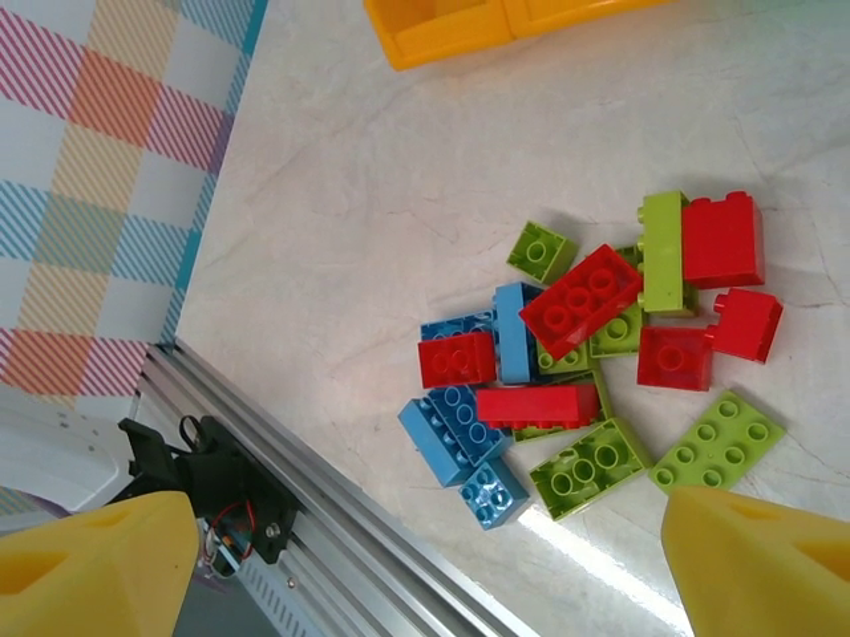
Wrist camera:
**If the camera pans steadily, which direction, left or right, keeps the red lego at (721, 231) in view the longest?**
right

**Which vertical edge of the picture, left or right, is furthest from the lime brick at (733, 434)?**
left

